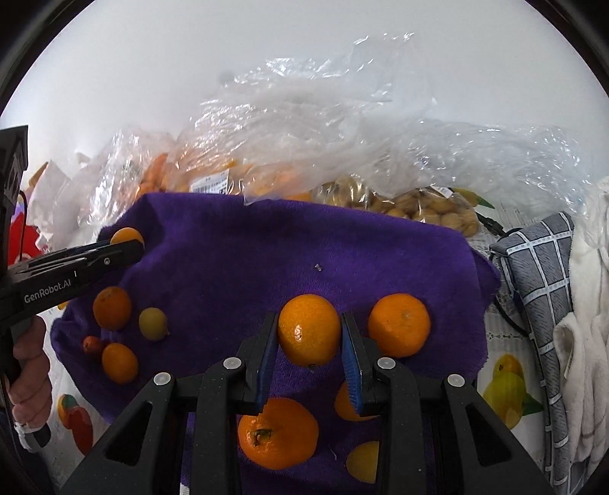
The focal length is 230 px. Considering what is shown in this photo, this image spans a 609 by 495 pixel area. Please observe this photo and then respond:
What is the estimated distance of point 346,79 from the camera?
0.150 m

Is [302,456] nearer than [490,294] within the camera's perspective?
Yes

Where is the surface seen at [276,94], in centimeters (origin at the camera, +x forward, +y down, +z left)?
(18.6, -16.0, 3.2)

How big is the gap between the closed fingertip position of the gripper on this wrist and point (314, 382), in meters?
0.038

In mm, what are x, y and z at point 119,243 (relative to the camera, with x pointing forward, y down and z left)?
(132, -12, 141)

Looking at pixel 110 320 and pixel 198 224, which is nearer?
pixel 110 320

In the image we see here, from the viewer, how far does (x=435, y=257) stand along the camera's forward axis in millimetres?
156

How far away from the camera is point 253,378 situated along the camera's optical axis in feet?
0.230

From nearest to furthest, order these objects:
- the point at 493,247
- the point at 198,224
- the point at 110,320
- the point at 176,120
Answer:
the point at 110,320
the point at 493,247
the point at 198,224
the point at 176,120

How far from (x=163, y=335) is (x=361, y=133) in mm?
225

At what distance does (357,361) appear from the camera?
78 millimetres

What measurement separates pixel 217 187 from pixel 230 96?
0.108 metres

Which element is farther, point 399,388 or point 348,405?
point 348,405

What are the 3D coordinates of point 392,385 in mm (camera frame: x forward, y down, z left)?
(64, 40, -27)

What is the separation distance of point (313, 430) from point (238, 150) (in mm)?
235

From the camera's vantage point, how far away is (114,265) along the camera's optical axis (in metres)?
0.125

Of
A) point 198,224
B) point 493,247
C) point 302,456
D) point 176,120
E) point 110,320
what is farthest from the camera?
point 176,120

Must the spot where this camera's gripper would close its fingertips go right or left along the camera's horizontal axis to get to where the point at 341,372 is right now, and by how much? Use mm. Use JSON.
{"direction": "right", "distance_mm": 19}

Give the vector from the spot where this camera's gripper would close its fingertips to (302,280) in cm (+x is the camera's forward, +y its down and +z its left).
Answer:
(4.7, -2.1, 0.6)

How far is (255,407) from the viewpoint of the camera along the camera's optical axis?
63mm

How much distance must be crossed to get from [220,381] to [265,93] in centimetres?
23.9

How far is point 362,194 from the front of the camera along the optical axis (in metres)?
0.185

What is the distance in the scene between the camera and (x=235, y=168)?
0.212 meters

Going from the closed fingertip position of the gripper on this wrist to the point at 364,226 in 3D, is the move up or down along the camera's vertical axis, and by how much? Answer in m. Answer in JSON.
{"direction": "up", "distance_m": 0.061}

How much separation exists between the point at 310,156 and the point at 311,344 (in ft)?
0.486

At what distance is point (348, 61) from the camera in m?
0.136

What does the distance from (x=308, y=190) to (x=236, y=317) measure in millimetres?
114
